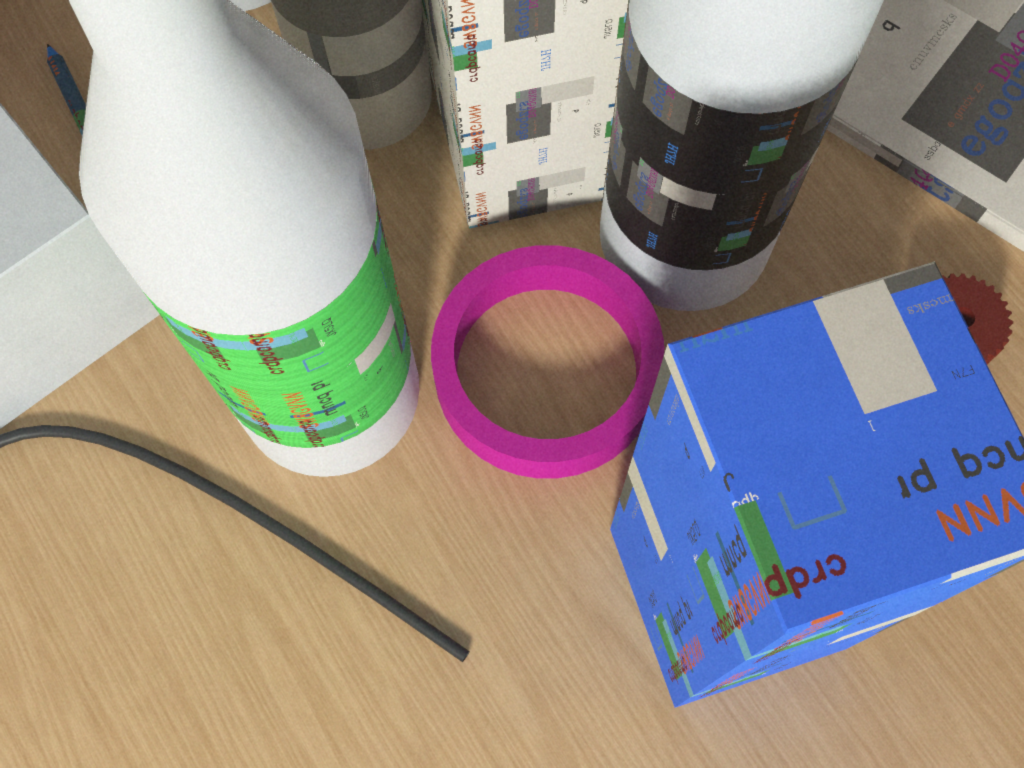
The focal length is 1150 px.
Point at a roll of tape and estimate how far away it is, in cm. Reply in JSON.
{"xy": [546, 276], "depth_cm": 48.7}
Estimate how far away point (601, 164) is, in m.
0.48
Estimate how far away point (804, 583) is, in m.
0.26
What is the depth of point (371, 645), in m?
0.45
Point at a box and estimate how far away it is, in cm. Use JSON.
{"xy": [816, 482], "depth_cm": 26.4}
